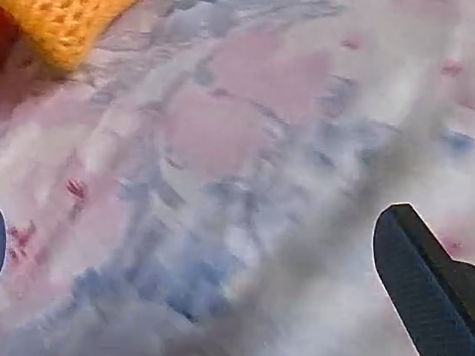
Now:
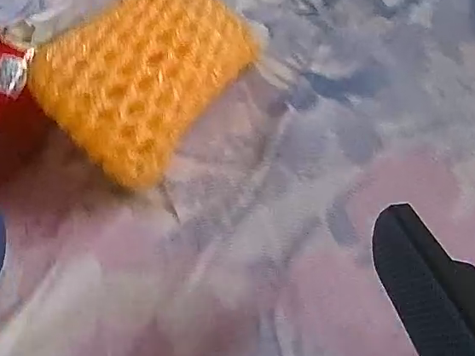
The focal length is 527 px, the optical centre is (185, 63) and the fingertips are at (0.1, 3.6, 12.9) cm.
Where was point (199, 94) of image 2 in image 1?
out of view
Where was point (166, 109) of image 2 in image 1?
[87, 7]
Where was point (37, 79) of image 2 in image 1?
out of view
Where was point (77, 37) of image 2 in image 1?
out of view
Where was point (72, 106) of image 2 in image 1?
[22, 2]
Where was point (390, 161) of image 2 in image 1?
[240, 33]
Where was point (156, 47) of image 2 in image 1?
out of view
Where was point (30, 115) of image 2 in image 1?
out of view
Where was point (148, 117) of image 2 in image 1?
[74, 11]
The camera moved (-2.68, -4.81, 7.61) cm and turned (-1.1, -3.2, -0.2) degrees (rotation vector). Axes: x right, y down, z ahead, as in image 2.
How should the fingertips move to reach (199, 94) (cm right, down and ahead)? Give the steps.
In image 1: out of view, so can't triangulate
Depth by eye ~ 19.0 cm
Right of the camera = (x - centre x) * depth / focal length = (199 - 185) * 19.0 / 527 = 0.5 cm
Down from the camera = (y - centre y) * depth / focal length = (94 - 63) * 19.0 / 527 = 1.1 cm
From the fingertips = (right, down, depth) - fingertips = (0.5, 1.1, 19.0) - (0.1, 3.6, 12.9) = (0.4, -2.5, 6.1) cm
Would the fingertips close on that exact spot? no
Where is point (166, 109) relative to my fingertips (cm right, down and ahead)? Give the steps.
In image 1: (87, 7)
Lens distortion: small
Without the rotation = (87, 7) rotated by (1.1, 3.2, 0.2) degrees = (117, -3)
Parallax in y = -3 - 109 = -112 px
Pixels from centre = -3 - 63 = -66 px
Depth = (focal length * move down - pixels from centre * move ahead) / parallax = (527 * (-4.81) - (-66) * 7.61) / (-112) = (-2534.87 - (-502.26)) / (-112) = -2032.61 / (-112) = 18.1 cm
Right of the camera = (x - centre x) * depth / focal length = (166 - 185) * 18.1 / 527 = -0.7 cm
Down from the camera = (y - centre y) * depth / focal length = (109 - 63) * 18.1 / 527 = 1.6 cm
From the fingertips = (right, down, depth) - fingertips = (-0.7, 1.6, 18.1) - (0.1, 3.6, 12.9) = (-0.8, -2.0, 5.2) cm
Would the fingertips close on that exact spot? no
